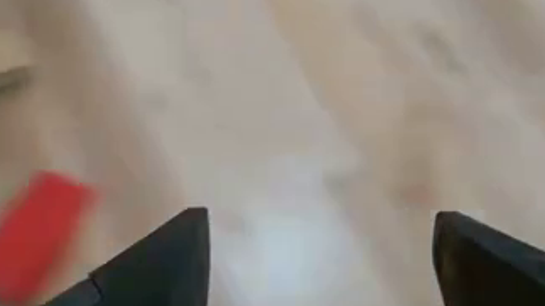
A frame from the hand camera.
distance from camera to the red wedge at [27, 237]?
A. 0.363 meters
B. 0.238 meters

B

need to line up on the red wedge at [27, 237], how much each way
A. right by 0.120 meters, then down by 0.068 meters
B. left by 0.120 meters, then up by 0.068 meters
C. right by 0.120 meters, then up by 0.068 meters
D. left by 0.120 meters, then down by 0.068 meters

D

